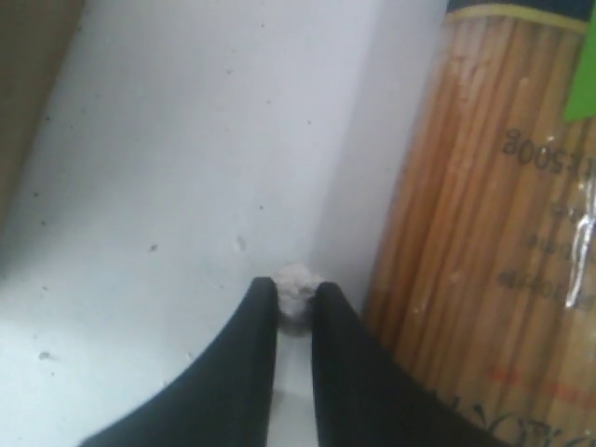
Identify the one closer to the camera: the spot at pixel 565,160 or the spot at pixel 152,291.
the spot at pixel 565,160
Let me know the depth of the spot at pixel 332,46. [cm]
13.5 cm
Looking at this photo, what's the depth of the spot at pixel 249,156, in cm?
13.6 cm
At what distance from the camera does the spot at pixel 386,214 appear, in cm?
13.3 cm
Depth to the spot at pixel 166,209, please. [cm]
13.7 cm
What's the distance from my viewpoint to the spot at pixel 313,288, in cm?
12.6 cm
